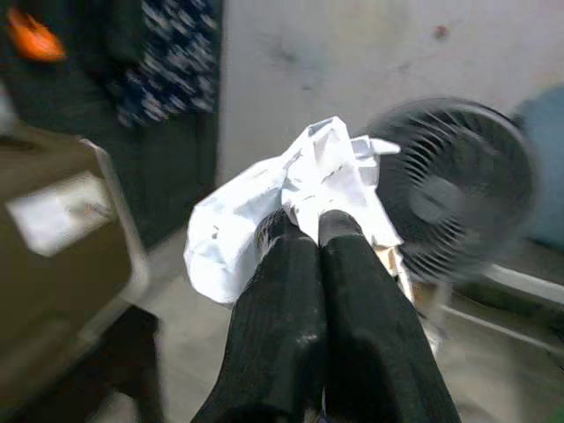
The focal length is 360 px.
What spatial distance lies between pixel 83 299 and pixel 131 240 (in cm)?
9.4

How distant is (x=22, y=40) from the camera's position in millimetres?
689

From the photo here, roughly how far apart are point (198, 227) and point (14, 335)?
0.332 meters

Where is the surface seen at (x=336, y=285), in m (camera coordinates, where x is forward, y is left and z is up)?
(0.065, -0.010, -0.014)

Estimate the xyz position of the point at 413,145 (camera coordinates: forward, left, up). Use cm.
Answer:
(47.0, -17.3, 8.3)

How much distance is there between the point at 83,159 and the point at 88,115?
0.590 metres

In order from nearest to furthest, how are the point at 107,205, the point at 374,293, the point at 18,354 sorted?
the point at 374,293 < the point at 18,354 < the point at 107,205

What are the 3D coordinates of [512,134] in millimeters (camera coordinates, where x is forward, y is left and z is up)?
(441, -284, 92)

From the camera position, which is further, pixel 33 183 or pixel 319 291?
pixel 33 183

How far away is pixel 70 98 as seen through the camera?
0.842m

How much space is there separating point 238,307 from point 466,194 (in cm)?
47.7

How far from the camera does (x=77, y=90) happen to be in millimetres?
849

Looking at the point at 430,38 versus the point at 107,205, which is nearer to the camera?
the point at 107,205

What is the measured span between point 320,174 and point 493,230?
452 mm

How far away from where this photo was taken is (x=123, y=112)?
0.927 metres

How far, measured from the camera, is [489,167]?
0.458 metres

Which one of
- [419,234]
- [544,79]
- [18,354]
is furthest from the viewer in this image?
[544,79]

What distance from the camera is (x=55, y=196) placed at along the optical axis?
0.362 m

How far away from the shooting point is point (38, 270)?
34.6 centimetres

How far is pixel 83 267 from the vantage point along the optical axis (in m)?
0.393

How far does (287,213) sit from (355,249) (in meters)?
0.025

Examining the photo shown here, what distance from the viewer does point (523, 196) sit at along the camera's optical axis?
1.485ft

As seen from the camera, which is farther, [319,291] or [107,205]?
[107,205]
